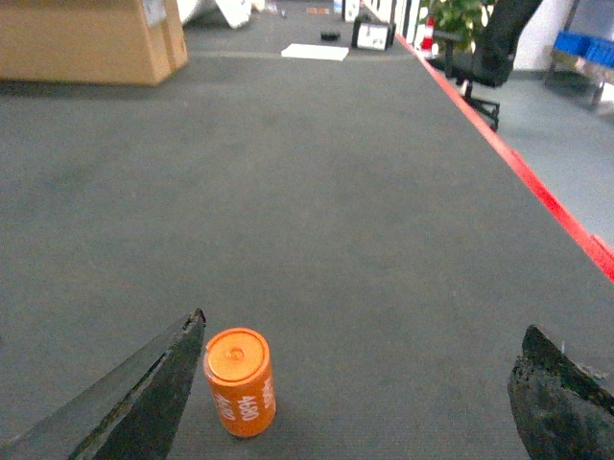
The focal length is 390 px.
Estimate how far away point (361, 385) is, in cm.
33.4
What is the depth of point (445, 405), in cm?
32.1
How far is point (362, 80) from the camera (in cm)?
107.0
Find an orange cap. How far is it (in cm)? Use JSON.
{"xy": [241, 382], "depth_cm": 24.6}
